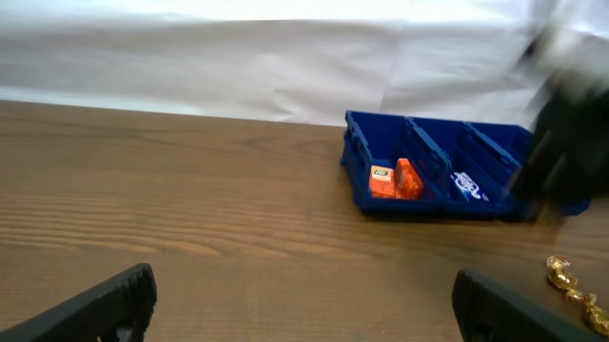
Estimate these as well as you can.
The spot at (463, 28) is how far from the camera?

20.6 in

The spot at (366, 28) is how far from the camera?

20.3 in

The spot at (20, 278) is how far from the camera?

10.5 in

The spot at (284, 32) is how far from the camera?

20.3 in

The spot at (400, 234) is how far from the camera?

14.5 in

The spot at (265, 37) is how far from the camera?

20.4 in

